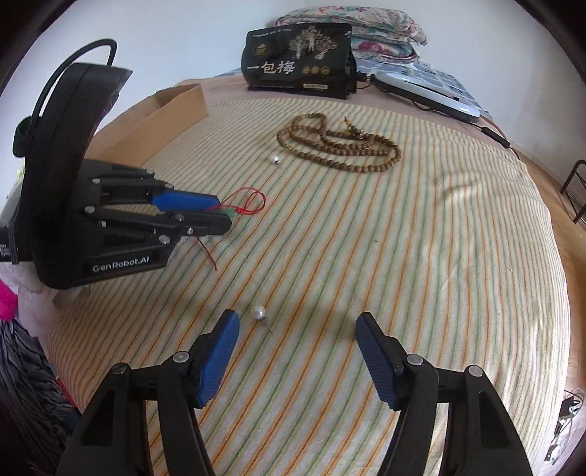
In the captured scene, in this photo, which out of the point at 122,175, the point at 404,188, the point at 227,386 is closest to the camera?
the point at 227,386

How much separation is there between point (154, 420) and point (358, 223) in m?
0.201

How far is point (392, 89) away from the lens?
31.6cm

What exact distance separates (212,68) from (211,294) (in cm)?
96.3

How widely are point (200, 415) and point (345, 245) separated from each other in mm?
145

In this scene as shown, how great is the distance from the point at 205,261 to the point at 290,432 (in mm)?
125

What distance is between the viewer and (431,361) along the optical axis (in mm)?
103

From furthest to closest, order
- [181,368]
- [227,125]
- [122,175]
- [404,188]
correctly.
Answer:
[227,125]
[404,188]
[122,175]
[181,368]

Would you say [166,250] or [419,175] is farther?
[419,175]

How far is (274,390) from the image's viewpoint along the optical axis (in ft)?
0.347

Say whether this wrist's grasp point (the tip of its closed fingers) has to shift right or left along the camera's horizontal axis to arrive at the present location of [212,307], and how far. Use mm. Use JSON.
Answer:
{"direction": "left", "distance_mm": 54}

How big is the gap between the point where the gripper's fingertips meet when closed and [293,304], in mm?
8

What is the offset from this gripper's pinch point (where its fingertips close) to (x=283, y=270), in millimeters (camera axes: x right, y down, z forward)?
(-8, -26, 17)

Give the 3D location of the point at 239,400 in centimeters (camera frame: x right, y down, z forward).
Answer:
(-3.1, 8.1, 10.3)

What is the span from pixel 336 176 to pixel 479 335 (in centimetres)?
17.2

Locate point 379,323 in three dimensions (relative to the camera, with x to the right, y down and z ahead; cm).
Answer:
(5.0, 4.0, 12.1)

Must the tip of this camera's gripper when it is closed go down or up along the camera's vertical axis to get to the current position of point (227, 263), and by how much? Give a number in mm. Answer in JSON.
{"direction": "up", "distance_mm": 30}

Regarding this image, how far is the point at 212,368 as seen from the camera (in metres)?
0.074

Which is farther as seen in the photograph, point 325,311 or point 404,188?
point 404,188

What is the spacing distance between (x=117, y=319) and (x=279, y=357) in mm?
133

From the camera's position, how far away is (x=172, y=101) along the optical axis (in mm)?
240

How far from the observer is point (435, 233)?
15.1 cm

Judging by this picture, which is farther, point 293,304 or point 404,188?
point 404,188

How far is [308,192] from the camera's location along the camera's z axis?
182 millimetres

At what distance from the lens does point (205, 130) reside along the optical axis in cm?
27.7

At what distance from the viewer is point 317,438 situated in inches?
3.48

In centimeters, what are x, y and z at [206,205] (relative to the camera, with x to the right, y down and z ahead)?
(-7.2, -4.0, 17.3)
